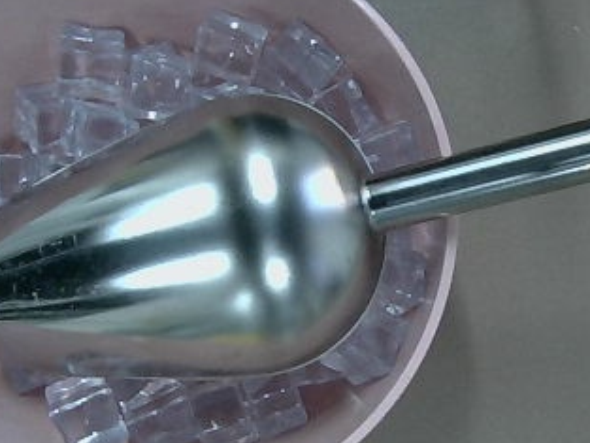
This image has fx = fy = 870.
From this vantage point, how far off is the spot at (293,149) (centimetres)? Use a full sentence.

In camera coordinates, the spot at (293,149) has a depth of 27.3 centimetres.

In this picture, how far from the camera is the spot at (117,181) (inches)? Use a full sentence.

The camera sees the spot at (117,181) at a depth of 11.5 inches.

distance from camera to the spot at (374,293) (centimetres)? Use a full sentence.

In this image, the depth of the spot at (374,293) is roughly 28.8 centimetres.

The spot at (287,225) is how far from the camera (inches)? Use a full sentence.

The distance from the camera to the spot at (287,225) is 10.6 inches.

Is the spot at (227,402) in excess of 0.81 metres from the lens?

No

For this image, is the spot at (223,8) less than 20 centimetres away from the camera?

No

